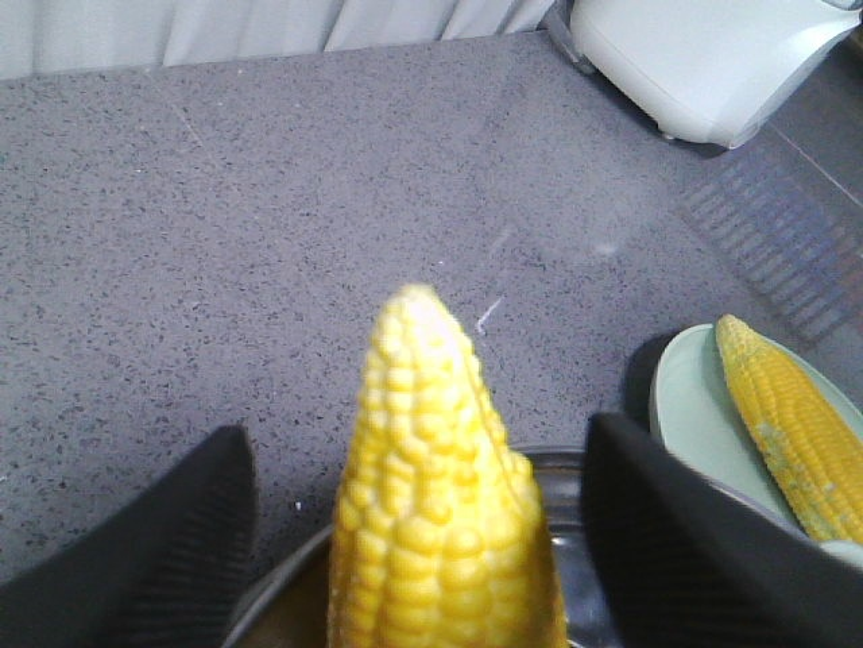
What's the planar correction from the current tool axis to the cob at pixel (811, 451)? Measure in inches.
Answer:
The in-plane displacement from the gripper axis to the cob at pixel (811, 451) amounts to 8.7 inches to the right and 5.7 inches down.
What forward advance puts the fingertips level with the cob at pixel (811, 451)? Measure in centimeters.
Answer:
20.7 centimeters forward.
